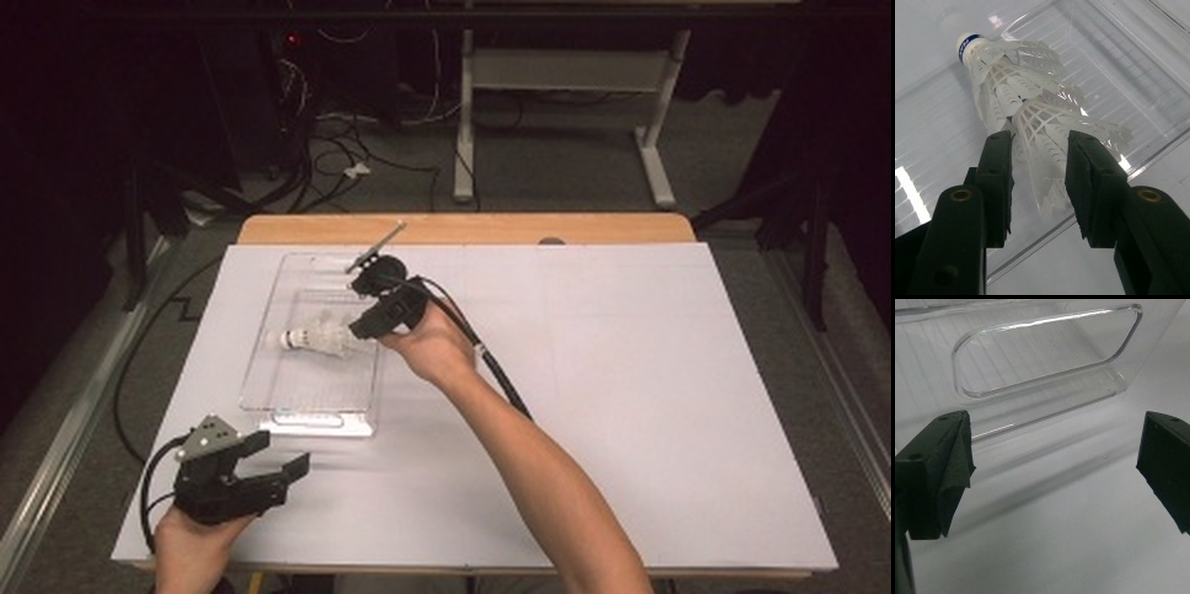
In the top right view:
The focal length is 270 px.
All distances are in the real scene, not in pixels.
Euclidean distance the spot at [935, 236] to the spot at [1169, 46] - 223 millimetres.
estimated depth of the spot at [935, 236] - 55 millimetres.
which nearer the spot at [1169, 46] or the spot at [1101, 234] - The spot at [1101, 234].
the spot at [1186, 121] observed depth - 195 millimetres.
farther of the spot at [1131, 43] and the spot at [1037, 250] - The spot at [1131, 43].
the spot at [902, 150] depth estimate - 192 millimetres.
